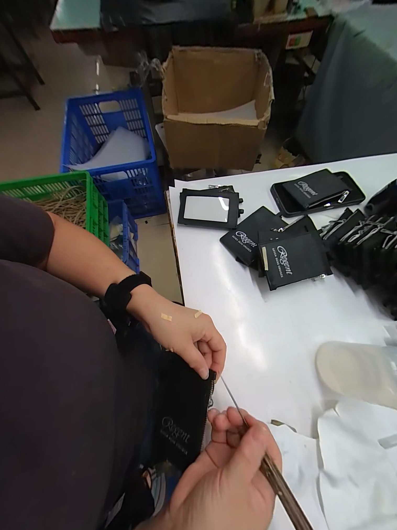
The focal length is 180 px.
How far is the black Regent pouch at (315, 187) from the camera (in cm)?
35.6
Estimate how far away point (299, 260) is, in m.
0.275
